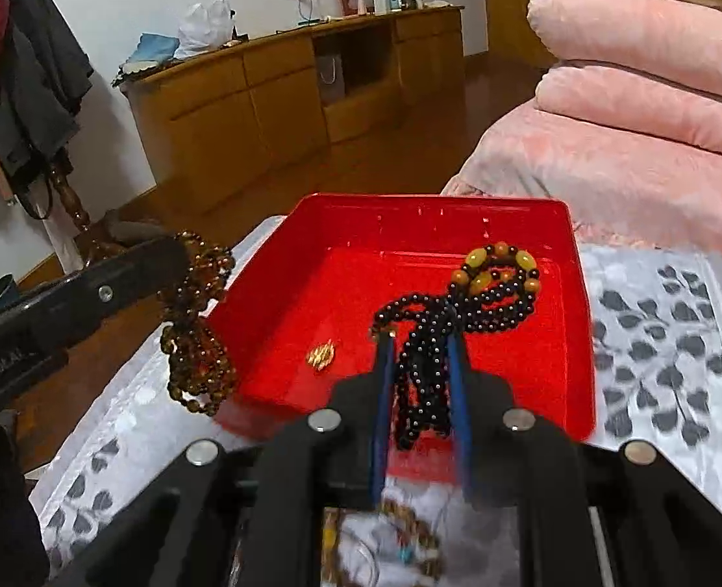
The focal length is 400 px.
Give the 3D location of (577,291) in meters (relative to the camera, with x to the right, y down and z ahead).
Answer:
(0.143, 0.002, 0.239)

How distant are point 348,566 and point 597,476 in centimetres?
18.2

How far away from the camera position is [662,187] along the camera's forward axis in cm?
51.3

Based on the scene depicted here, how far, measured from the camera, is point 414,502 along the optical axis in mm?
213

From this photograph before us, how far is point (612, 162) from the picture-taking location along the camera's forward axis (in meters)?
0.589

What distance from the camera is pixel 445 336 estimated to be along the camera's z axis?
114 millimetres

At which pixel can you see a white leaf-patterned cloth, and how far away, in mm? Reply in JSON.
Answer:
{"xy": [667, 343], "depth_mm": 243}

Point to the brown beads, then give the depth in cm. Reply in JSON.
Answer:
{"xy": [199, 343], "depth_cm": 16.4}

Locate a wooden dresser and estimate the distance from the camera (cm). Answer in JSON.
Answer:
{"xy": [303, 96], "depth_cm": 164.4}

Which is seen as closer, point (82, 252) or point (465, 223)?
point (465, 223)

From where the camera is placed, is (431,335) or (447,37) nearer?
(431,335)

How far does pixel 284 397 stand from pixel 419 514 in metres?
0.132

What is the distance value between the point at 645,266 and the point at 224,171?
61.52 inches

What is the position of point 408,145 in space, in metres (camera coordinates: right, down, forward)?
(0.216, -0.705, 1.812)

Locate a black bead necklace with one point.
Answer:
(426, 382)

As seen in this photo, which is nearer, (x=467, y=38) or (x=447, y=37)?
(x=447, y=37)

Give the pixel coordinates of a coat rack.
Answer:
(4, 70)

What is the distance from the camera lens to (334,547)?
199mm

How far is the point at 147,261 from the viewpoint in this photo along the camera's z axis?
13.1cm

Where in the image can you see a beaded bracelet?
(381, 570)

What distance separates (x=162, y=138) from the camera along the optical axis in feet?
4.459

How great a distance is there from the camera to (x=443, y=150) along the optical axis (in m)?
1.721

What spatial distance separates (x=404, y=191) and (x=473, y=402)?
1.469 meters
